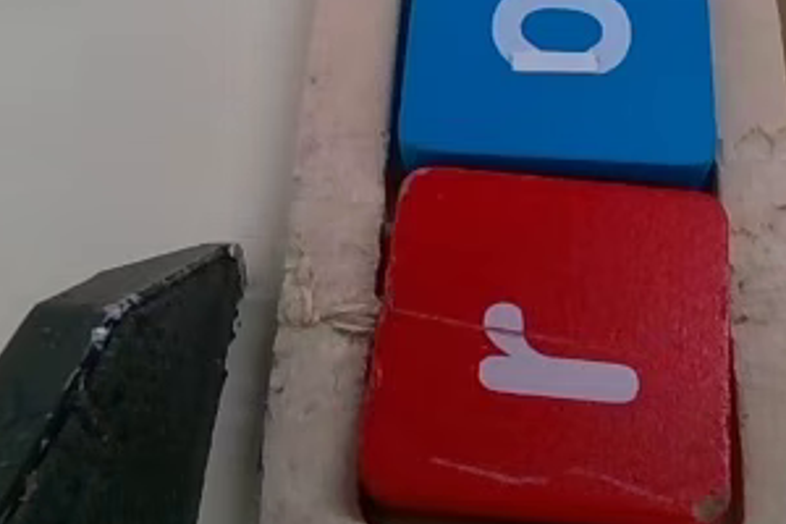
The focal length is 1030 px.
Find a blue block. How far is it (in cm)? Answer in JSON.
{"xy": [556, 30], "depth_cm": 10.2}
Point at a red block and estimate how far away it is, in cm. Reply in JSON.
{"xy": [548, 386], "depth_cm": 8.6}
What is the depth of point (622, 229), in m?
0.093
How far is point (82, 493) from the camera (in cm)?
6.7
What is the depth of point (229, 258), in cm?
9.6
